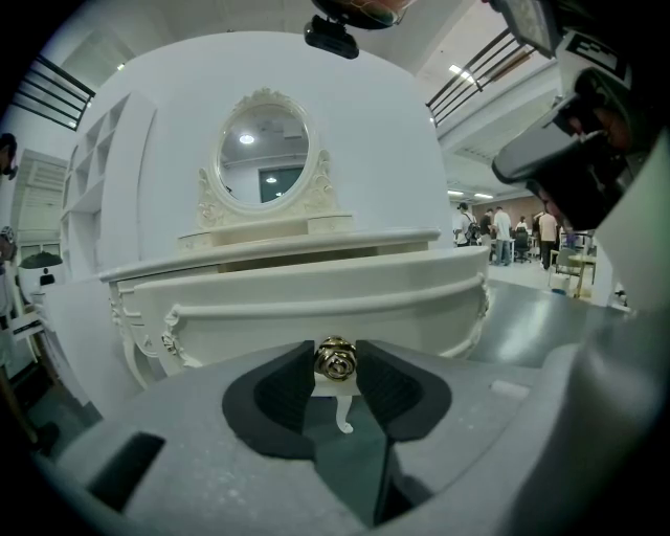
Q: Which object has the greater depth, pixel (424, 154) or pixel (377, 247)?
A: pixel (424, 154)
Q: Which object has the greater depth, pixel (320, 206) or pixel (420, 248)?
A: pixel (320, 206)
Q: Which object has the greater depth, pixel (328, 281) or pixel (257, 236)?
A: pixel (257, 236)
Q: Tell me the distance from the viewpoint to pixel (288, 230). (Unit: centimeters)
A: 59.3 cm
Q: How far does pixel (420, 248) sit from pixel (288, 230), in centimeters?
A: 46.7 cm
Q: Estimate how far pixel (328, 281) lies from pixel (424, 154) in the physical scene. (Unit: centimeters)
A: 108.1 cm
